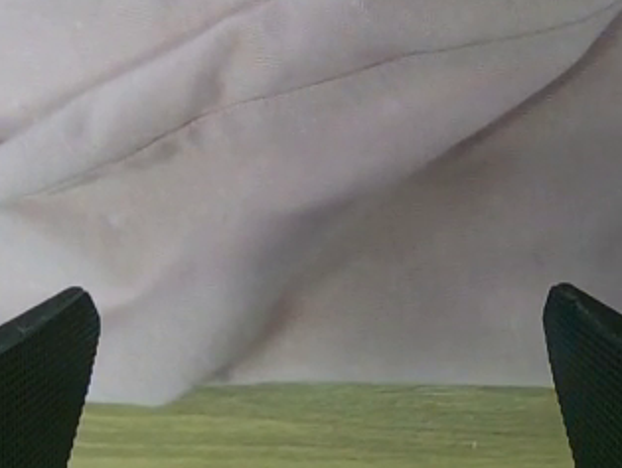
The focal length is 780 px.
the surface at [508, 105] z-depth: 16.3 centimeters
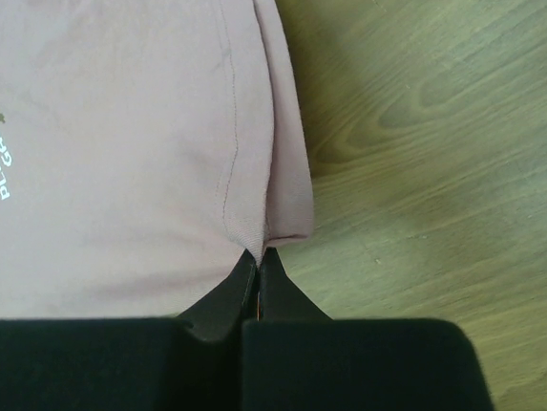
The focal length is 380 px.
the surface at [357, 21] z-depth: 19.7 centimeters
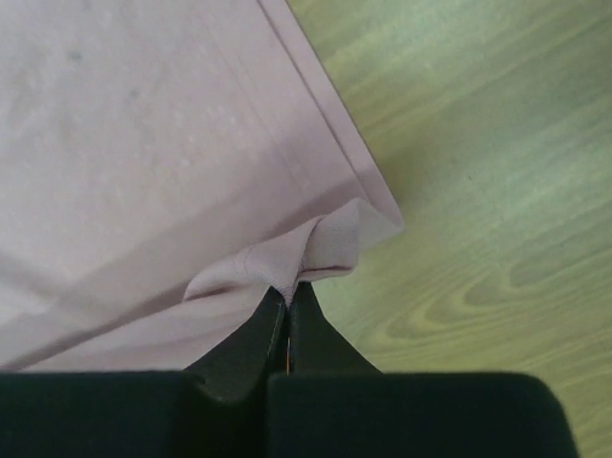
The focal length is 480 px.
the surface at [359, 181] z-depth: 22.3 centimeters
